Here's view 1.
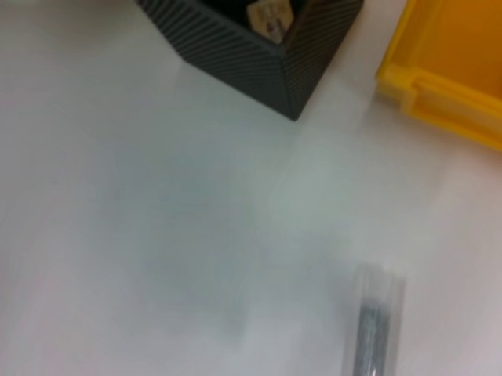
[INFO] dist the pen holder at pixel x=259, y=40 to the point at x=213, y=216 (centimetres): 11.7
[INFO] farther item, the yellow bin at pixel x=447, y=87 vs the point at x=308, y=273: point at x=308, y=273
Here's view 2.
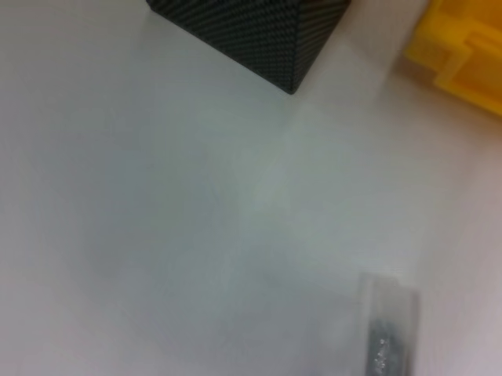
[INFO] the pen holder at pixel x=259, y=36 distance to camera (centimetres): 15.4
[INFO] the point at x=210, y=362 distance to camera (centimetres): 19.3
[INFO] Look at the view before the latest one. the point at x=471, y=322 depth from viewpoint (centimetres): 23.2
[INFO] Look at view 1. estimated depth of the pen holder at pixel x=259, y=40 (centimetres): 15.7
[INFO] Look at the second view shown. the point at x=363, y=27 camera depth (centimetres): 19.7
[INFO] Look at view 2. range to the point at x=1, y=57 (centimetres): 20.5
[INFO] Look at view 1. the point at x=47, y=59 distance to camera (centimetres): 27.1
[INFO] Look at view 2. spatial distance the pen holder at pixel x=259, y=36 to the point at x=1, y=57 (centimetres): 12.1
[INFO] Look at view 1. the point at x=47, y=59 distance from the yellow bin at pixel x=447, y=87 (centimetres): 21.3
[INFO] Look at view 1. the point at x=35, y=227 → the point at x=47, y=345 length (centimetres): 6.4
